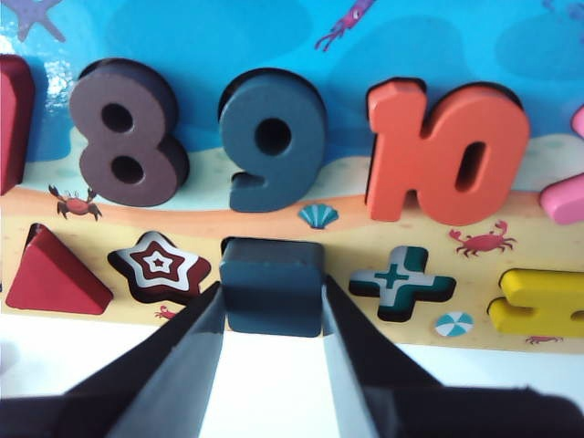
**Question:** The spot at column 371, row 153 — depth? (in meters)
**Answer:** 0.115 m.

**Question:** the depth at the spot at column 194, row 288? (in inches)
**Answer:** 6.0 in.

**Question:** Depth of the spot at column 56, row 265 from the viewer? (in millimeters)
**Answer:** 137 mm.

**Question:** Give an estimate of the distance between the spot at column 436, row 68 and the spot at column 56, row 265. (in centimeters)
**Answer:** 13.0 cm.

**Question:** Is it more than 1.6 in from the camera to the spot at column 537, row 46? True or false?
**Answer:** True.

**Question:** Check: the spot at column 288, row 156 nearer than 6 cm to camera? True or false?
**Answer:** False.

